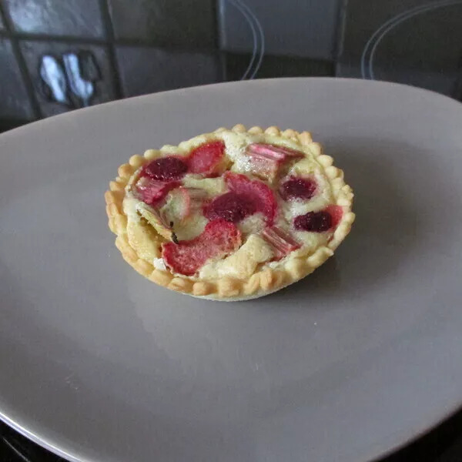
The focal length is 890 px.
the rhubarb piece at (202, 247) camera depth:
15 in
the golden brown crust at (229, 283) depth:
14 in
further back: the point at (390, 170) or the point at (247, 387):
the point at (390, 170)
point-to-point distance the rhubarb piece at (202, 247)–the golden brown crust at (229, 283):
1 in
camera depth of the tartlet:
15 in
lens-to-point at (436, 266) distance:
16 in
